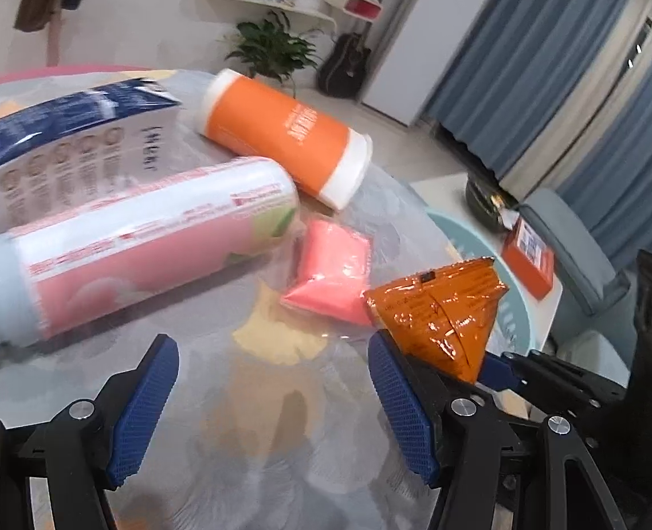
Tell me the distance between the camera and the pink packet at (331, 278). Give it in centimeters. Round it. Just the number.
17

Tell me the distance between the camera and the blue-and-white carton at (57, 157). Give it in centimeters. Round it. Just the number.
12

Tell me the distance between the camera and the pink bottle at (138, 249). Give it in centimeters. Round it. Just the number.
12

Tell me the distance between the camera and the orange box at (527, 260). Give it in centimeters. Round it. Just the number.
106

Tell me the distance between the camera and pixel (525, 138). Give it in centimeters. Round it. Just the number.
228

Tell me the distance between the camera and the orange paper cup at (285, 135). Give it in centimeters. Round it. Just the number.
21

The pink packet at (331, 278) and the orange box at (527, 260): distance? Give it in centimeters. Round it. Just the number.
111

